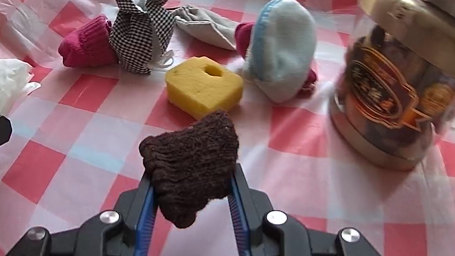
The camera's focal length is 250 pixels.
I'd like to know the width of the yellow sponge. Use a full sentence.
To fit around the yellow sponge, the fingers should spread 7.2 centimeters.

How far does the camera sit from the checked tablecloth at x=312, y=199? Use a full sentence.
Along the camera's viewing axis, the checked tablecloth is 16.9 centimeters out.

